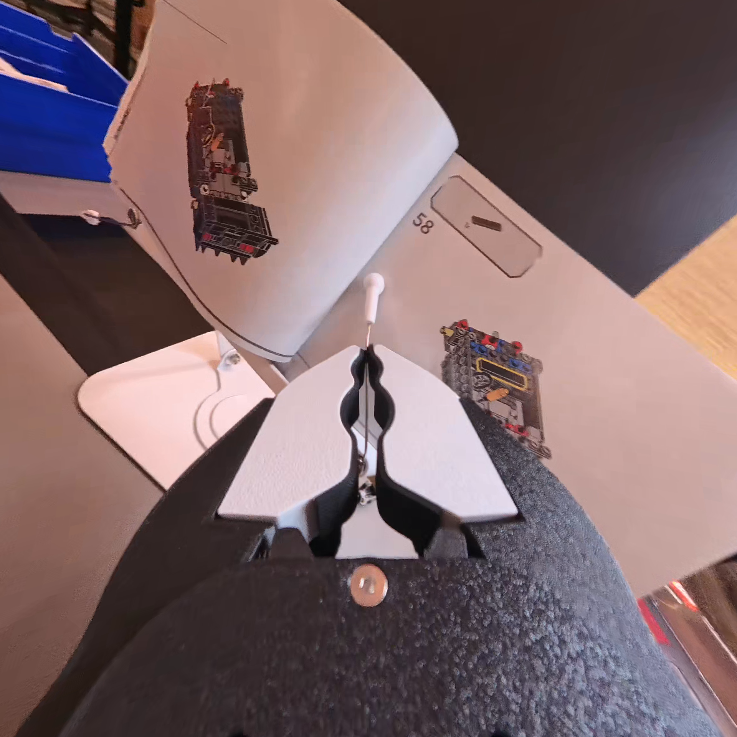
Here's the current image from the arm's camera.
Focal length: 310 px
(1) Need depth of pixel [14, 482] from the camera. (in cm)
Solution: 20 cm
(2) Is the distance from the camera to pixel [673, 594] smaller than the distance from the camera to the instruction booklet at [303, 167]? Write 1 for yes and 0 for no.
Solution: 0
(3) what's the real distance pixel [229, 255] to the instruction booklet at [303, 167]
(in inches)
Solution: 2 in
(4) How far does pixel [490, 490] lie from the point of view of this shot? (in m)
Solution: 0.07 m
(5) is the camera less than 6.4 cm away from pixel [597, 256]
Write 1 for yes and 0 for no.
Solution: 0
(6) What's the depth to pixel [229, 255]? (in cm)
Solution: 14 cm
